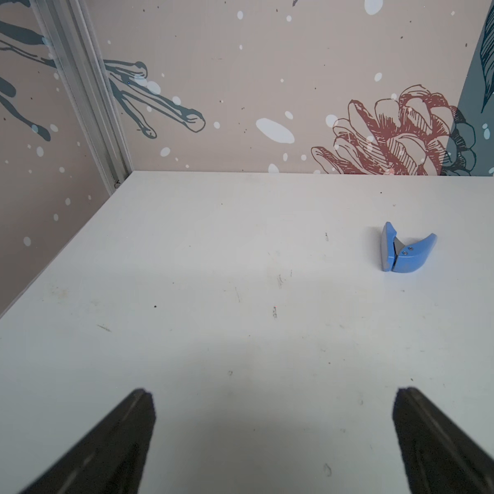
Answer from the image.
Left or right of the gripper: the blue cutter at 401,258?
Right.
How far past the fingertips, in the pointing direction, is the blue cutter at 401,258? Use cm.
Around 16.6 cm.
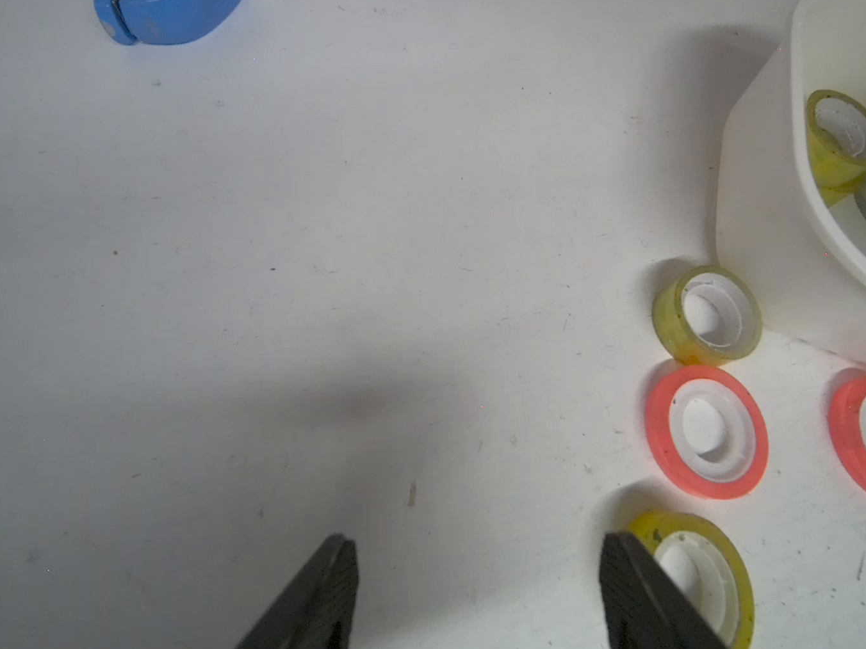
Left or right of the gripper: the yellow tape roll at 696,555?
Right.
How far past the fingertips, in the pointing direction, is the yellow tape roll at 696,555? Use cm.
Around 4.2 cm.
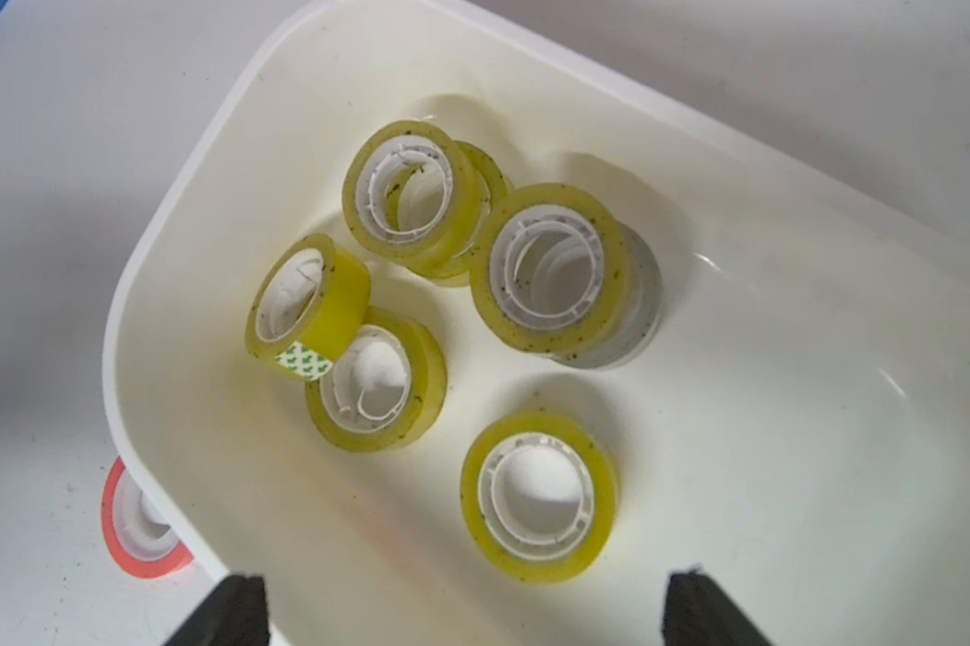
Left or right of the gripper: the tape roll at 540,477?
Right.
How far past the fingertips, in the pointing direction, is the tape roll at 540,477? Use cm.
Around 9.5 cm.
